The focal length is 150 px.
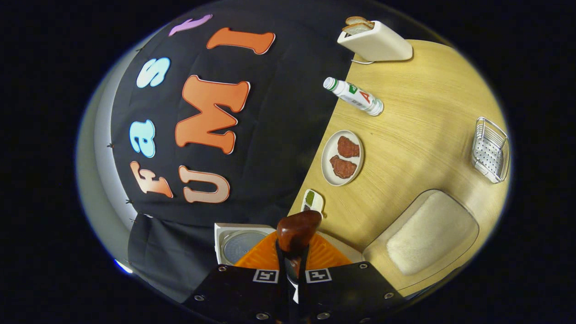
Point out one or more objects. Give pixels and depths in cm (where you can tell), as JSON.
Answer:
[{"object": "bottle", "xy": [354, 96], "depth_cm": 30.5}, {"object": "wooden spoon", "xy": [298, 231], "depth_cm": 9.6}, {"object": "toaster", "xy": [378, 42]}]

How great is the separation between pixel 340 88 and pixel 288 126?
0.393 m

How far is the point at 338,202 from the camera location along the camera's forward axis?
49.2 cm

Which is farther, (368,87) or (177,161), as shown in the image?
(177,161)

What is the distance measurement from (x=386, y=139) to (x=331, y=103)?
409 mm

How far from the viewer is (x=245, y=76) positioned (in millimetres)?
487

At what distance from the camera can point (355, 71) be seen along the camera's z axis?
1.460 feet

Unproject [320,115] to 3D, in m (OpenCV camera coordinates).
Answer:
(0.160, -0.259, 0.672)

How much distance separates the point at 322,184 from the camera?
611 millimetres

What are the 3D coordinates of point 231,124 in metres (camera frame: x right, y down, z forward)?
(-0.252, -0.189, 0.590)

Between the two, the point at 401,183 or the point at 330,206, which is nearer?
the point at 401,183

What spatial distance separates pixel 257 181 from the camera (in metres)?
0.813

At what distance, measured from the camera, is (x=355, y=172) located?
40.7 centimetres

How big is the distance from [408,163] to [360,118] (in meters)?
0.257

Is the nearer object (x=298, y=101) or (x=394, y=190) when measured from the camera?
(x=394, y=190)

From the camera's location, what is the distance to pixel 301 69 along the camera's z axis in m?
0.520

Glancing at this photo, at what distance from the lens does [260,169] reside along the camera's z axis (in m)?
0.770

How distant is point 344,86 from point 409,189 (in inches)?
12.64
